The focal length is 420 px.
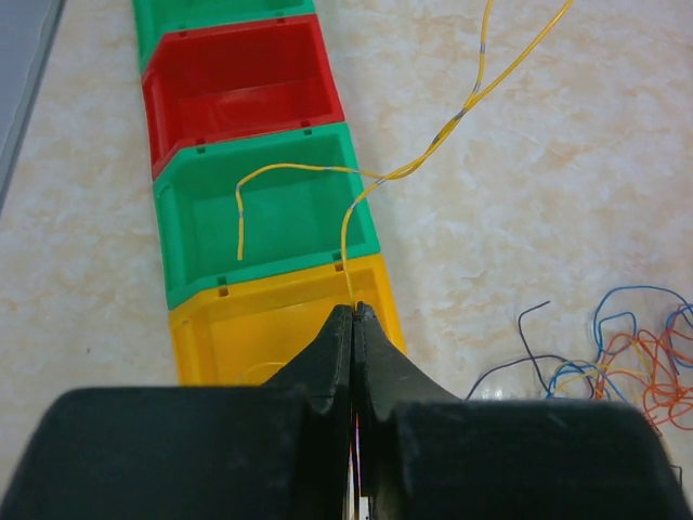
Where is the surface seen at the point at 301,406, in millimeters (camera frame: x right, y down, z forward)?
(-5, 14, 40)

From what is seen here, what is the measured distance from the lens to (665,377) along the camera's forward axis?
1.306 ft

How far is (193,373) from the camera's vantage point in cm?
32.8

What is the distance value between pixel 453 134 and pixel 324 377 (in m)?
0.42

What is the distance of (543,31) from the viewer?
0.50 metres

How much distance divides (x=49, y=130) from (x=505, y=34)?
520mm

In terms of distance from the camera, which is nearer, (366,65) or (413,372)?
(413,372)

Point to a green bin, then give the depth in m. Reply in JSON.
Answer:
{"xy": [179, 232], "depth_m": 0.360}

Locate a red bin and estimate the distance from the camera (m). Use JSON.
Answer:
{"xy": [233, 81], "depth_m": 0.440}

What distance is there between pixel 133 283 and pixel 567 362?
41.3cm

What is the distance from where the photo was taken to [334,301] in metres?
0.40

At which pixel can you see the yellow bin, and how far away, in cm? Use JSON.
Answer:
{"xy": [233, 326], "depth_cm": 38.1}

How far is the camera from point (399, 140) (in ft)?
1.48

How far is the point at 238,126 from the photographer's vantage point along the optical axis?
0.44 meters

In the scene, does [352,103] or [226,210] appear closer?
[226,210]

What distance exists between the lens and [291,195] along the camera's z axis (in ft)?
1.39

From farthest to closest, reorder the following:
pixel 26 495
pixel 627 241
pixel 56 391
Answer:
1. pixel 627 241
2. pixel 56 391
3. pixel 26 495

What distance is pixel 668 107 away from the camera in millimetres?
490

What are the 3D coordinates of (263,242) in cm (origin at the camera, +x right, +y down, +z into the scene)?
(-8.5, -1.8, 40.7)

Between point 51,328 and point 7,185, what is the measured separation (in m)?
0.15
